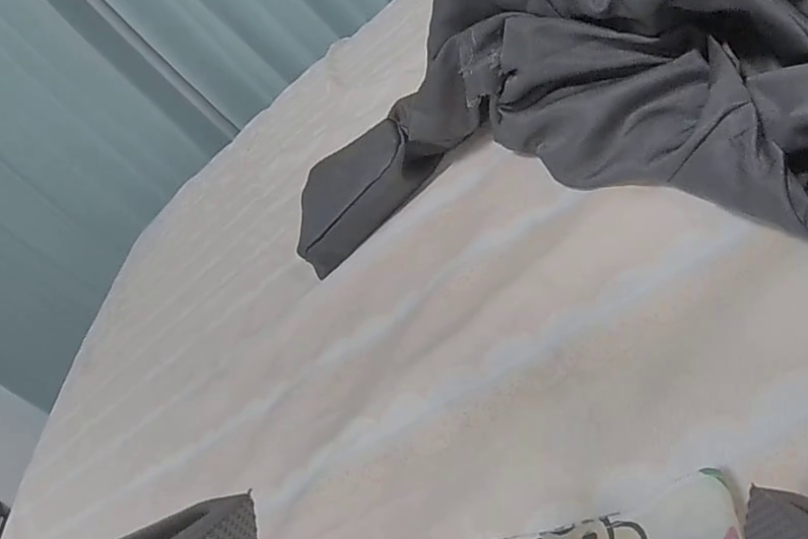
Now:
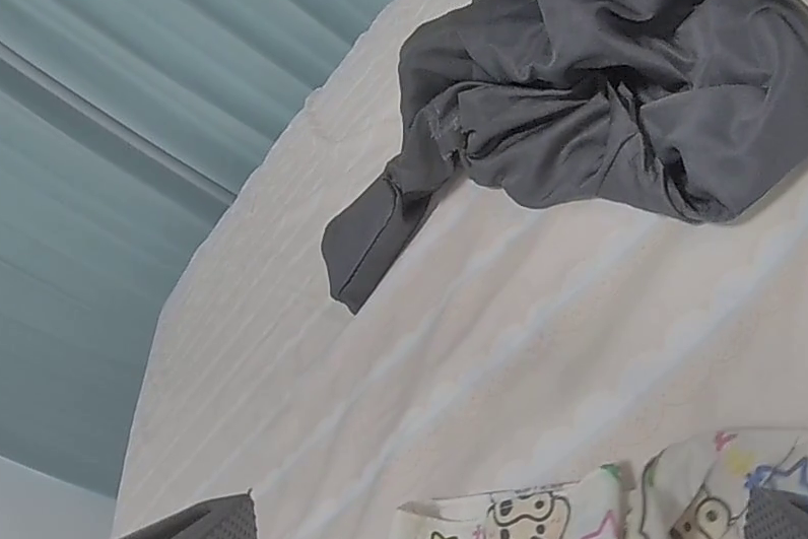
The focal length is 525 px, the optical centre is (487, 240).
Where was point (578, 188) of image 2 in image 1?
[643, 168]
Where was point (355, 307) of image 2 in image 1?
[324, 270]
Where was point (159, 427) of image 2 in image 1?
[100, 361]
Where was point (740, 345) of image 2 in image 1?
out of view
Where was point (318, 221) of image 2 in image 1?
[307, 166]
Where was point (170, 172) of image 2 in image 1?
[177, 97]
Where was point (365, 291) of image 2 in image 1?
[339, 254]
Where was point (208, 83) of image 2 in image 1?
[235, 13]
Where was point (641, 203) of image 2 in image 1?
[736, 201]
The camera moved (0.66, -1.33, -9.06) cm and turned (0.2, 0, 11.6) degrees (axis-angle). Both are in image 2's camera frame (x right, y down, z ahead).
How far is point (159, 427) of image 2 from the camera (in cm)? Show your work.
Match in image 1: (100, 361)
Lens distortion: too large to triangulate
Depth by eye ~ 81.2 cm
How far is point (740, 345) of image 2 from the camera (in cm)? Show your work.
Match in image 1: out of view, so can't triangulate
Depth by eye ~ 21.1 cm
